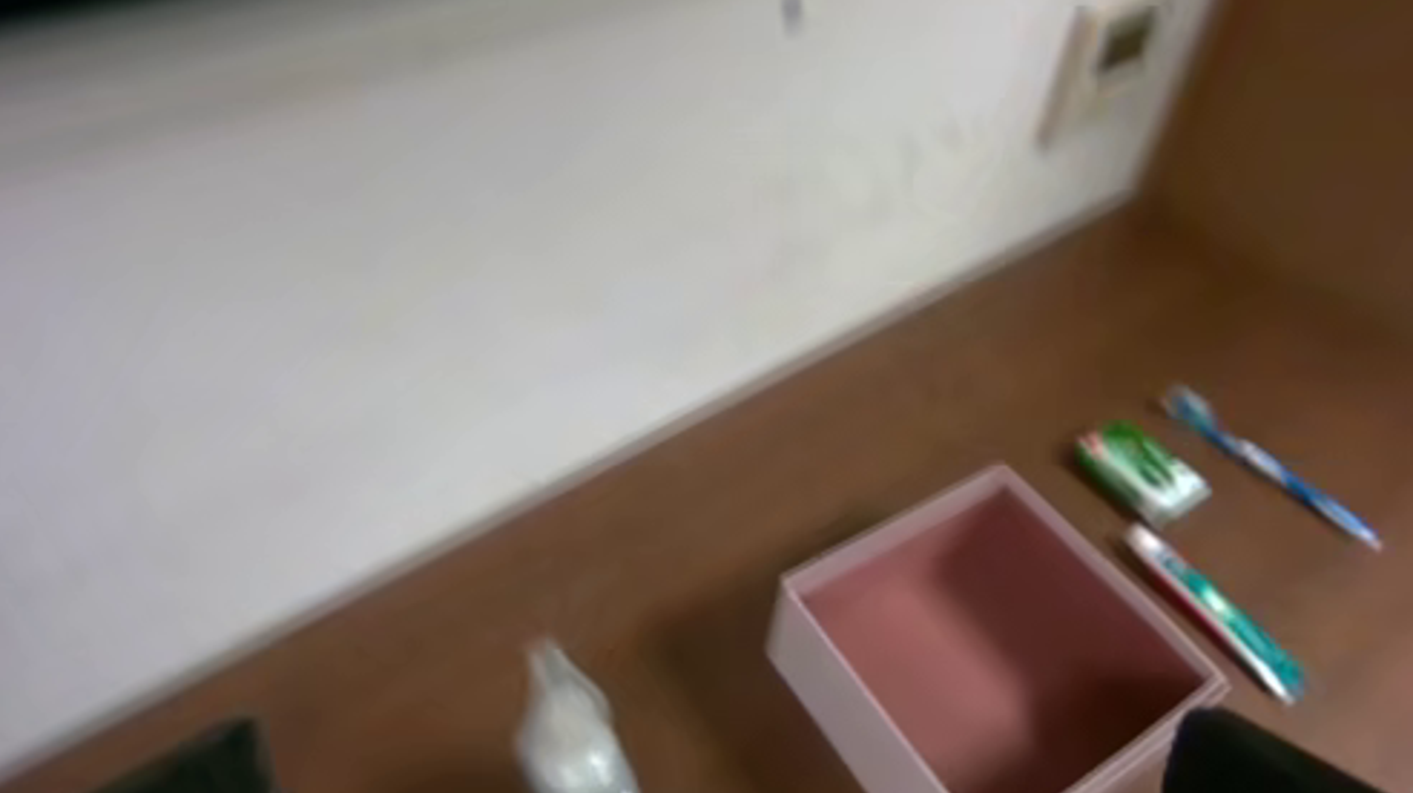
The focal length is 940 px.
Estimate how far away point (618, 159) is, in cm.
57.0
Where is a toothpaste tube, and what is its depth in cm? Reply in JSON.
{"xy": [1199, 599], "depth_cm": 67.8}
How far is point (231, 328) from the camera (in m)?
0.478
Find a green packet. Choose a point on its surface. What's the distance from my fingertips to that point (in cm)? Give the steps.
Where the fingertips would meet: at (723, 763), depth ≈ 9.5 cm
Green packet: at (1153, 484), depth ≈ 73.6 cm
Ahead = object depth - fingertip depth = 73.6 - 9.5 = 64.1 cm
Right of the fingertips ≈ 33.4 cm
Down from the fingertips ≈ 0.7 cm
Distance = √(ahead² + right² + down²) = √(64.1² + 33.4² + 0.7²) = 72.3 cm
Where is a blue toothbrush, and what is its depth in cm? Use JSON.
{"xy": [1184, 403], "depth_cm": 82.0}
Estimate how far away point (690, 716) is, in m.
0.609
